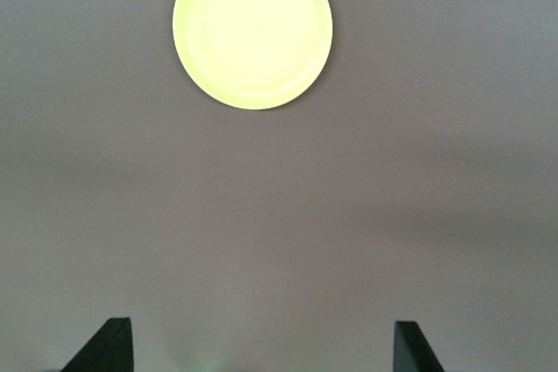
What's the approach-axis offset to the yellow plate near column 252, row 21 from the fingertips? Roughly is fine. Don't use digits. -> thirty-eight centimetres
What left-right and up-down translation of the end effector aligns it with the yellow plate near column 252, row 21, leaving depth alone? Roughly is fine. Don't use digits. -> left: four centimetres and up: nineteen centimetres
